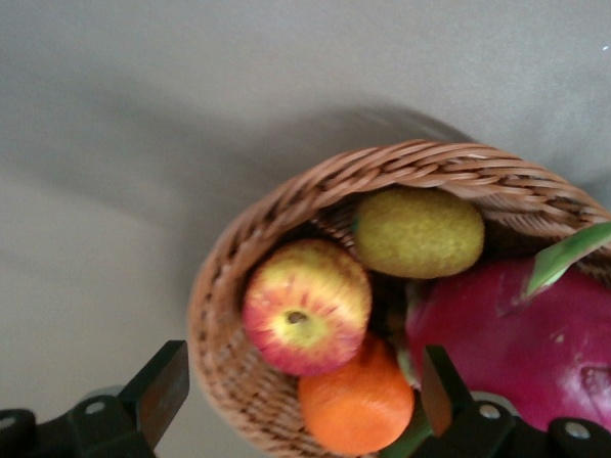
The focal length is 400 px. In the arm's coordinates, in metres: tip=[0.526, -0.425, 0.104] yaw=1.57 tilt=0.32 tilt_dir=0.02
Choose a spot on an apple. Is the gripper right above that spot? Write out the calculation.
Apple: at (308, 302)
Where the gripper would land: (309, 311)
Gap right in the image ≈ 0.000 m
Gap up in the image ≈ 0.005 m
Image right, in the arm's axes = (cos(yaw), sin(yaw)) = (cos(1.57), sin(1.57)) = (0.001, 1.000)
Image up, in the arm's axes = (-sin(yaw), cos(yaw)) = (-1.000, 0.001)
Move = gap right * image right + gap up * image up = 0.000 * (0.001, 1.000) + 0.005 * (-1.000, 0.001) = (-0.005, 0.000) m
New position = tip + move = (0.526, -0.425) + (-0.005, 0.000) = (0.521, -0.425) m
Distance to move = sqrt((-0.005)^2 + 0.000^2) = 0.005 m
Lined up (within 0.02 m)? 0.005 < 0.02, so yes
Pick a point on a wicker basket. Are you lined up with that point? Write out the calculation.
Wicker basket: at (524, 199)
Where the gripper would land: (309, 311)
Gap right in the image ≈ 0.102 m
Gap up in the image ≈ 0.054 m
Image right, in the arm's axes = (cos(yaw), sin(yaw)) = (cos(1.57), sin(1.57)) = (0.001, 1.000)
Image up, in the arm's axes = (-sin(yaw), cos(yaw)) = (-1.000, 0.001)
Move = gap right * image right + gap up * image up = 0.102 * (0.001, 1.000) + 0.054 * (-1.000, 0.001) = (-0.054, 0.102) m
New position = tip + move = (0.526, -0.425) + (-0.054, 0.102) = (0.472, -0.323) m
Distance to move = sqrt((-0.054)^2 + 0.102^2) = 0.115 m
Lined up (within 0.02 m)? 0.115 >= 0.02, so no
